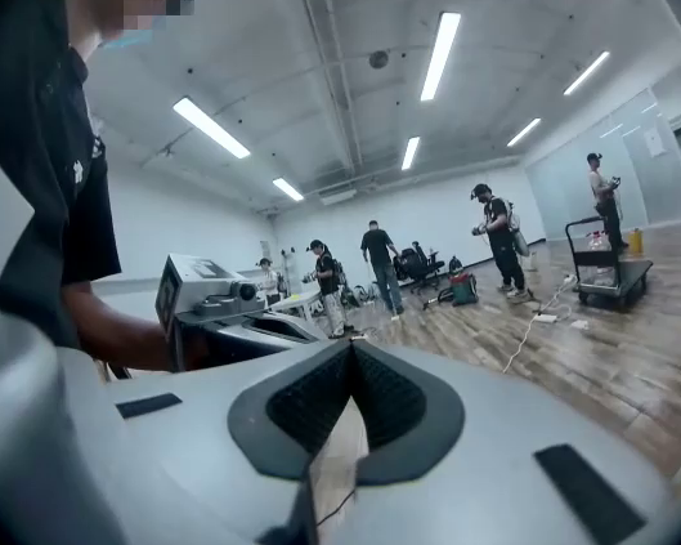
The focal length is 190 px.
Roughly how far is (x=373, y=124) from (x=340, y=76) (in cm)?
150.8

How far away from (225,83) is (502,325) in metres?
4.282

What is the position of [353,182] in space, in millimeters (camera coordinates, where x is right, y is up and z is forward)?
(331, 2374, 4764)

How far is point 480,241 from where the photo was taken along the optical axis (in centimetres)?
459.1

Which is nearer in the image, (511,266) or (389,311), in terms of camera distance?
(511,266)

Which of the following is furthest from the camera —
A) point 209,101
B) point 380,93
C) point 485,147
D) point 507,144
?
point 485,147

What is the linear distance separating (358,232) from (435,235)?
214.2 centimetres

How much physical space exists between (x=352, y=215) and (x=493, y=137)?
4837 millimetres

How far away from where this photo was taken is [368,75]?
1.978 m

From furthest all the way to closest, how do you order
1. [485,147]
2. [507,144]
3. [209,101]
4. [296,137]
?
[485,147] > [507,144] > [296,137] > [209,101]

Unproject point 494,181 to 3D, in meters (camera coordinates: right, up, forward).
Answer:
(4.481, 2.525, 4.273)

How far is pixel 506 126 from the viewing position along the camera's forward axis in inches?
131.12

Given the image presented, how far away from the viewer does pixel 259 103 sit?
2.023 meters

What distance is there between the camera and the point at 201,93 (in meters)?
1.513

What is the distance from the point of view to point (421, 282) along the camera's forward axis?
4.913m

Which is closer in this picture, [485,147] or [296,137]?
[296,137]

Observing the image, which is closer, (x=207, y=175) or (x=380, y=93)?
(x=380, y=93)

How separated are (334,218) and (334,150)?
2.071 meters

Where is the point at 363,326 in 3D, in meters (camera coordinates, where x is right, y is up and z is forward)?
(0.396, -0.945, 3.347)

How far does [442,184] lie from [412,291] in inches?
122.13

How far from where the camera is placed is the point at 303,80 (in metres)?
1.820

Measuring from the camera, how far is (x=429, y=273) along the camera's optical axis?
462.6 cm

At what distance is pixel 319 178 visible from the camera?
477.8 cm
